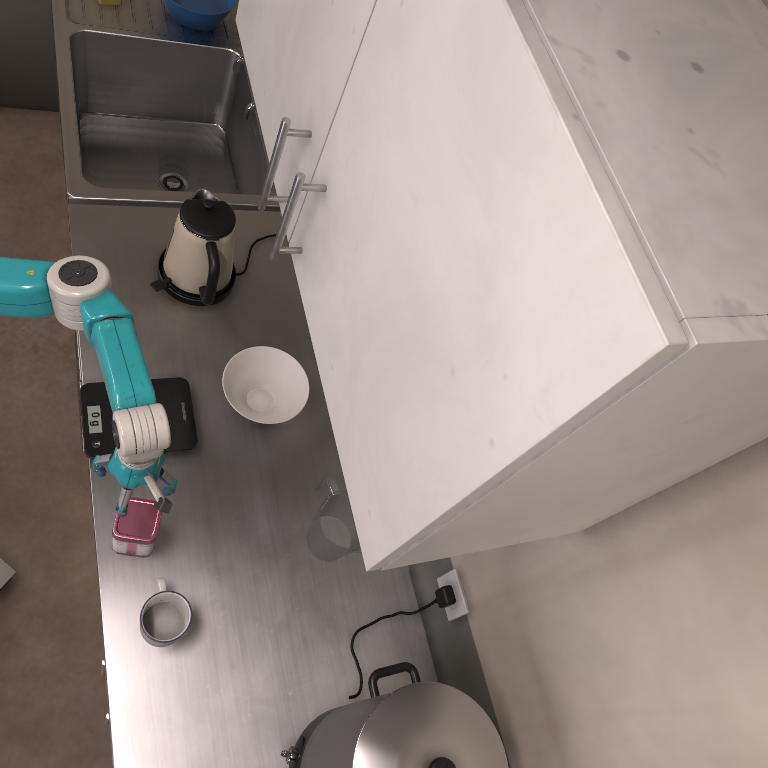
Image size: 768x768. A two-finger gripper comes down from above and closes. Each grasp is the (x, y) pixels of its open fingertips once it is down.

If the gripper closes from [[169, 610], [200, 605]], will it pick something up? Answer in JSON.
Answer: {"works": true}

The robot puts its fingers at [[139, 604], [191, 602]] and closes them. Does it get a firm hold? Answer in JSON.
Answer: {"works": true}

